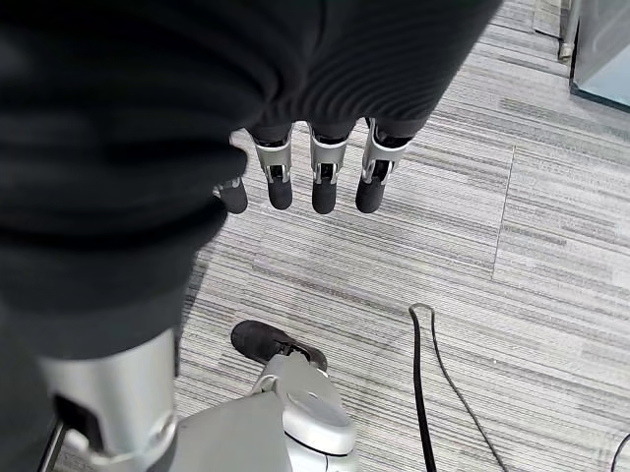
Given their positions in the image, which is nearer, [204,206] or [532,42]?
[204,206]

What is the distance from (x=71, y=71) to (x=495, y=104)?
828 mm

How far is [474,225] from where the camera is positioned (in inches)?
24.21

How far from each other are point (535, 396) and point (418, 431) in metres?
0.216

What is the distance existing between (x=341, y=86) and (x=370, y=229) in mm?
560

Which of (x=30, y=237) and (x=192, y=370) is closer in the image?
(x=30, y=237)

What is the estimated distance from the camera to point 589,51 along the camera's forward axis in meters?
0.637

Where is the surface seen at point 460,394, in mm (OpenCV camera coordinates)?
(282, 253, 551)

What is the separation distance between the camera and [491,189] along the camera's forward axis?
63.0 centimetres

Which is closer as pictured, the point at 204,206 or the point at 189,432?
the point at 204,206

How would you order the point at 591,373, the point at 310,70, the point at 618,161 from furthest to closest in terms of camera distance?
the point at 618,161 → the point at 591,373 → the point at 310,70

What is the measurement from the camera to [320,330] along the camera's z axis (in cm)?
58.3

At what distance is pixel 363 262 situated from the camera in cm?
60.7

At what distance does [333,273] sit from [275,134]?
50.0 cm

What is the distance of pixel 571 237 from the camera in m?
0.603

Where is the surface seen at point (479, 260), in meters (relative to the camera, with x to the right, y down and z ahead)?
(0.345, 0.016, 0.600)

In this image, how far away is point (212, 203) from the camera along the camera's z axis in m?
0.065

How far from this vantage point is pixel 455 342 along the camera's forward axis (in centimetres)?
56.9

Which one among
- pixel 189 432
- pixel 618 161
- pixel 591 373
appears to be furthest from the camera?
pixel 618 161

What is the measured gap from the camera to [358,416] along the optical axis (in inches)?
21.58

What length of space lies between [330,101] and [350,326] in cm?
53.9

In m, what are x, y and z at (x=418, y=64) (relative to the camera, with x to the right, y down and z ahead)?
(0.026, -0.042, 0.069)

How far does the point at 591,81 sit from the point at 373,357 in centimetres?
70.9
